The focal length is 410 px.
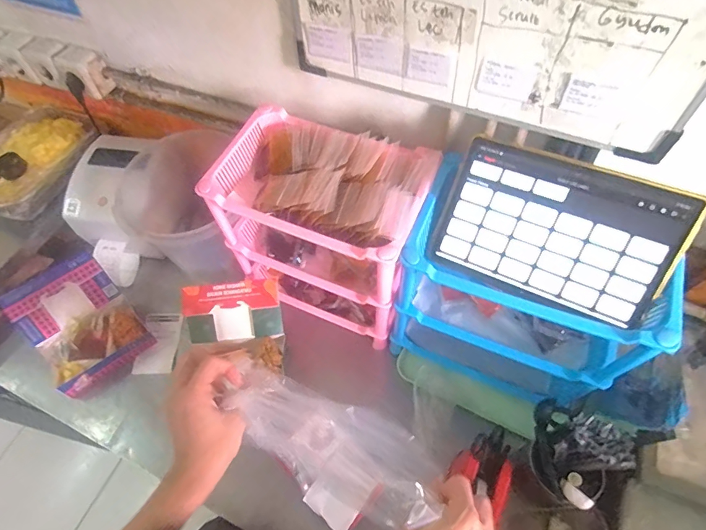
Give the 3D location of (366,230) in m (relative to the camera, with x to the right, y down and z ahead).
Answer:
(0.017, -0.045, 0.529)

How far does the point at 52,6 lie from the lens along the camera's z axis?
0.800 meters

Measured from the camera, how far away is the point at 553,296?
0.515 meters

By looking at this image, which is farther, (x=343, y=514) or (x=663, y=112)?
(x=343, y=514)

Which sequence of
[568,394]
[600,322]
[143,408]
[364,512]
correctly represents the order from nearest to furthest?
[600,322]
[364,512]
[568,394]
[143,408]

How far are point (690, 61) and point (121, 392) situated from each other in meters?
0.977

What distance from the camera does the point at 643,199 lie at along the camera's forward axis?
47.1cm

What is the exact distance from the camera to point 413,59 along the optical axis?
542 millimetres

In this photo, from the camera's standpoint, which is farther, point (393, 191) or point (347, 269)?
point (347, 269)

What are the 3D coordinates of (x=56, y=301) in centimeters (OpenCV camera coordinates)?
(-58.3, 7.3, 78.3)

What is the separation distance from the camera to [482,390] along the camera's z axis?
0.755 m

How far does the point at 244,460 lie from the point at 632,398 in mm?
635

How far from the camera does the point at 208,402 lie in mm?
417

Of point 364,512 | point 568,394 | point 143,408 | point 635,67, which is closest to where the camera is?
point 635,67

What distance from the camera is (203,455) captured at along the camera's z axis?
40.3cm

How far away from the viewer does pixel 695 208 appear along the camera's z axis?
45.4 cm

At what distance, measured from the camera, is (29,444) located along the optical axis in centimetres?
154.6

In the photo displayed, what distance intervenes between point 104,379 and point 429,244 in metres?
0.685

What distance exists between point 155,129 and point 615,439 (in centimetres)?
111.5

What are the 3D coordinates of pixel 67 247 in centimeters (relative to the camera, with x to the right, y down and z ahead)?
(-68.5, -4.2, 95.7)

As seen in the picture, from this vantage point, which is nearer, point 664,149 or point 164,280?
point 664,149

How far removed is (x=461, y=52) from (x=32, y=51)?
92.1 centimetres

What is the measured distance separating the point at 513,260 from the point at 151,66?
0.813m
